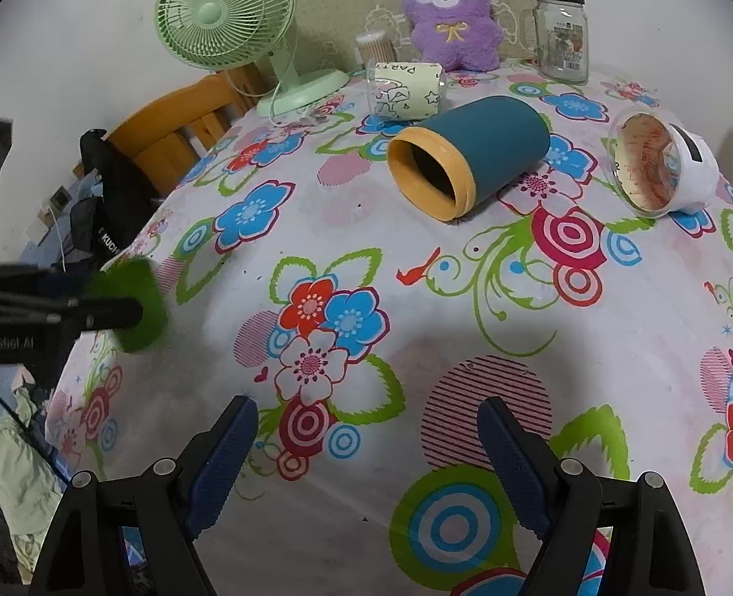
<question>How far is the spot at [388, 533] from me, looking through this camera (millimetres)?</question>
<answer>105 mm</answer>
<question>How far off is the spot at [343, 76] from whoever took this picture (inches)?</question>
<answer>17.7 in</answer>
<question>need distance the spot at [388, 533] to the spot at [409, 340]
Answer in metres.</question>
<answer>0.091 m</answer>
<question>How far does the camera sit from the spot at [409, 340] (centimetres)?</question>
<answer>15.6 cm</answer>
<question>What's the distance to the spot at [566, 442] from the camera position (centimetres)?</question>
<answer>10.6 cm</answer>
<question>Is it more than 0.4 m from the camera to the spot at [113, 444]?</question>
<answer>Nope</answer>
